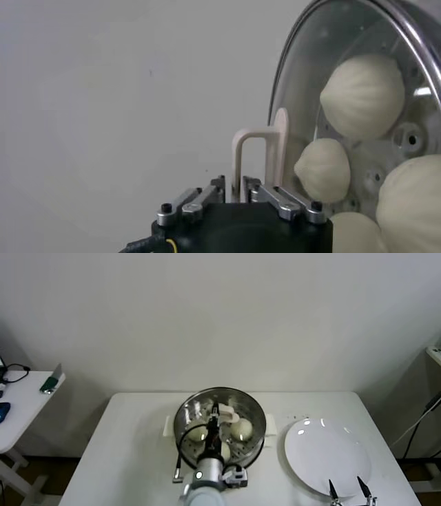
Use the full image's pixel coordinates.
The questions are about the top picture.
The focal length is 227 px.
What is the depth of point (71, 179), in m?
0.535
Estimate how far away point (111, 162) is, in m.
0.534
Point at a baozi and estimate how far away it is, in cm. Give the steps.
Position in the image: (322, 169)
Edges: (310, 143), (339, 200)
Apparent size = √((339 - 310)² + (200 - 143)²) = 64 px
True size ≈ 7.0 cm
Depth = focal length × true size / apparent size = 227 × 7.0 / 64 = 24.8 cm
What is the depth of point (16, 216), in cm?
53.8
